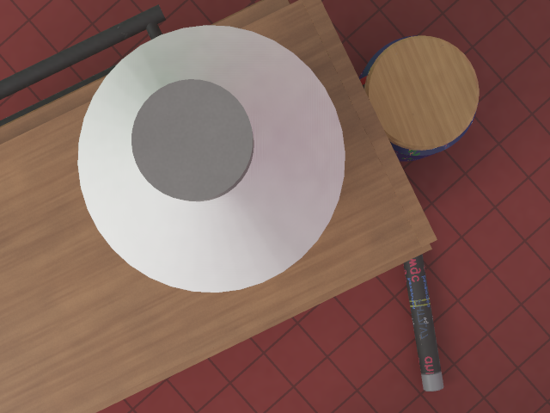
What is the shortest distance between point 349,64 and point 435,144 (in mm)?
148

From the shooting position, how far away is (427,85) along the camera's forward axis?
0.67 metres

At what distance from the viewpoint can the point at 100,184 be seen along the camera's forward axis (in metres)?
0.29

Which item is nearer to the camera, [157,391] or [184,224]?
[184,224]

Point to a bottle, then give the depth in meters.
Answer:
[210, 157], 0.235 meters

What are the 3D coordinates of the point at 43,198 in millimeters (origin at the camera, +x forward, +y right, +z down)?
(545, -133, -5)

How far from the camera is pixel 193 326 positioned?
54.5 centimetres

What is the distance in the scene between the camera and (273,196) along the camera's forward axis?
276 millimetres

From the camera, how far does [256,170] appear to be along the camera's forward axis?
26.2cm

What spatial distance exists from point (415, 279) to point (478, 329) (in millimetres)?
70

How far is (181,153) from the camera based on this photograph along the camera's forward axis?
235mm

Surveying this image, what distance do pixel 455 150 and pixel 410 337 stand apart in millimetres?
156

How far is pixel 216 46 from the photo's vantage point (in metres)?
0.29

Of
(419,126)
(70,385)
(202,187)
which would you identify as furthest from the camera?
(419,126)

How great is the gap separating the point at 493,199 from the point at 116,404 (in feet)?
1.14

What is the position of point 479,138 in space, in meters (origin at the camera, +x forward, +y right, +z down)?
(0.770, 0.165, -0.055)

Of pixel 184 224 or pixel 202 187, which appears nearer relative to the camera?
pixel 202 187

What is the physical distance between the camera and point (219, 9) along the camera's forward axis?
2.527 ft
